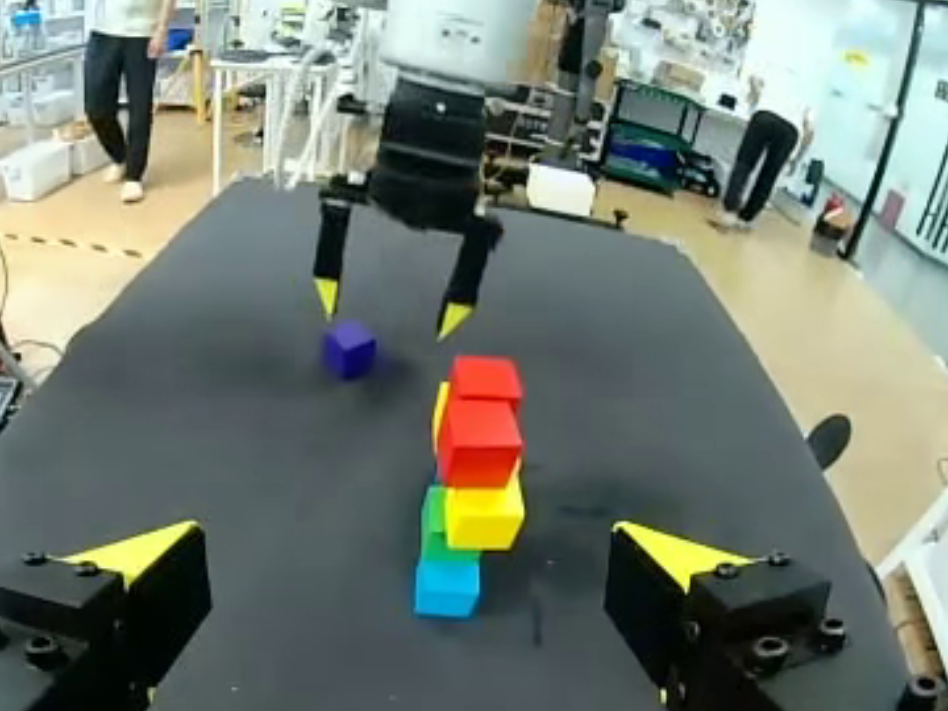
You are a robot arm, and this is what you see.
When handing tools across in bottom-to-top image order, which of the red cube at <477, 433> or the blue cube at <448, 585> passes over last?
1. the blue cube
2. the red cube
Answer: 2
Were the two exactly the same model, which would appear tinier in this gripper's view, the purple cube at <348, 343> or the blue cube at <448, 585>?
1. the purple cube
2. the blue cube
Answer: 1
